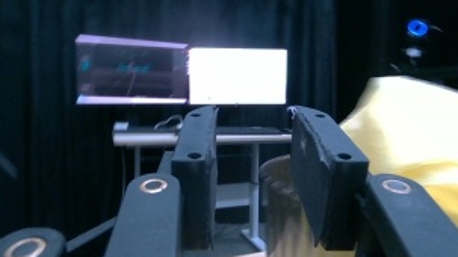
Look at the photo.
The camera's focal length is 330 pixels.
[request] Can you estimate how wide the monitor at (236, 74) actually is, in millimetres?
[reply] 323mm
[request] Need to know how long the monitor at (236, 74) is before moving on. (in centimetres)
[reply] 57.7cm
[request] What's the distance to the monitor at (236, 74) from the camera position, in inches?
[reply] 76.8in
